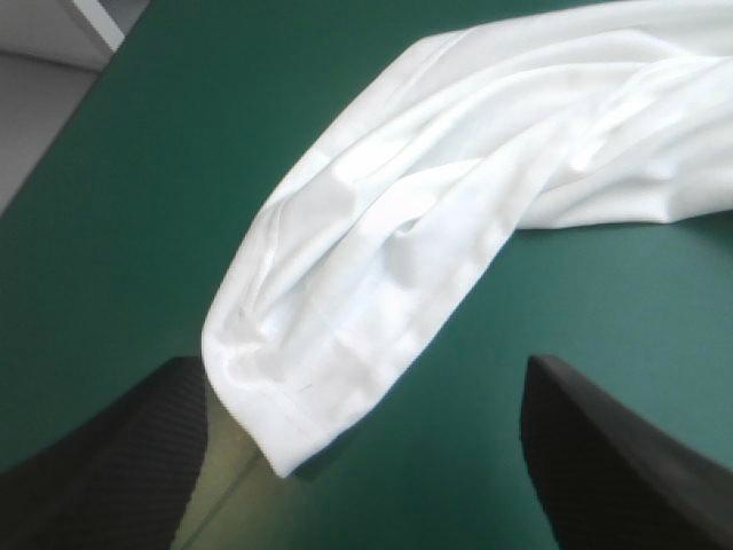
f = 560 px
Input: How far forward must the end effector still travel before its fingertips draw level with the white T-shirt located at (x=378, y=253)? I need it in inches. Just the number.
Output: 4.3
